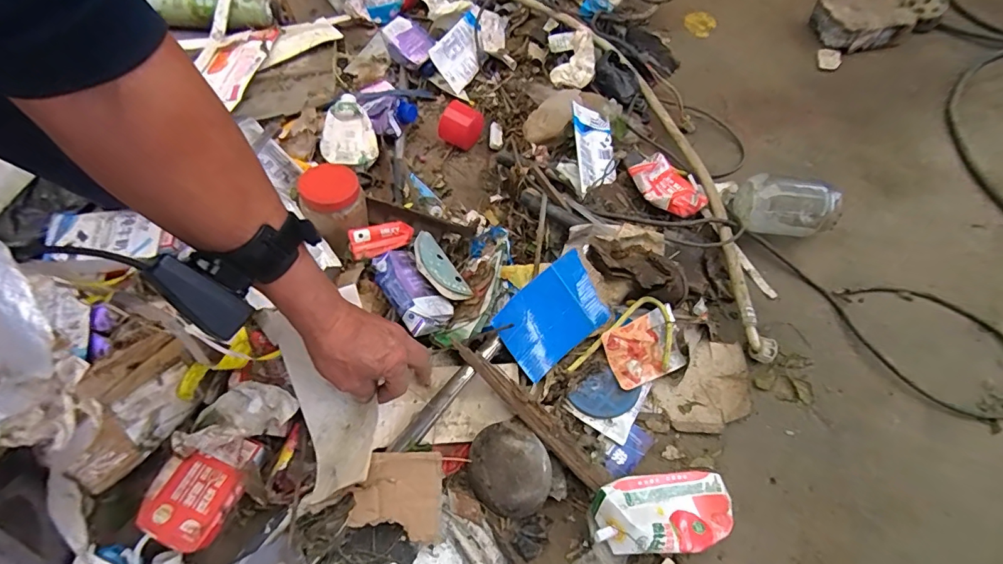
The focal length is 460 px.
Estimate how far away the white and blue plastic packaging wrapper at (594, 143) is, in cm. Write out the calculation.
Endpoints: (573, 100), (583, 196)
True size ≈ 14.1 cm
Apparent size = √((583 - 573)² + (196 - 100)²) = 97 px
Depth = focal length × true size / apparent size = 460 × 14.1 / 97 = 66.9 cm
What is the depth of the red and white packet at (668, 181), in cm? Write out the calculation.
Endpoints: (633, 165), (697, 213)
True size ≈ 11.6 cm
Apparent size = √((697 - 633)² + (213 - 165)²) = 80 px
Depth = focal length × true size / apparent size = 460 × 11.6 / 80 = 66.7 cm
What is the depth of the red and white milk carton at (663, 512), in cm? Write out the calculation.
Endpoints: (593, 515), (732, 510)
True size ≈ 13.5 cm
Apparent size = √((732 - 593)² + (515 - 510)²) = 139 px
Depth = focal length × true size / apparent size = 460 × 13.5 / 139 = 44.7 cm
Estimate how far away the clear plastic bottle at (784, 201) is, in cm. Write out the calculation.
Endpoints: (728, 199), (839, 213)
True size ≈ 15.9 cm
Apparent size = √((839 - 728)² + (213 - 199)²) = 112 px
Depth = focal length × true size / apparent size = 460 × 15.9 / 112 = 65.3 cm
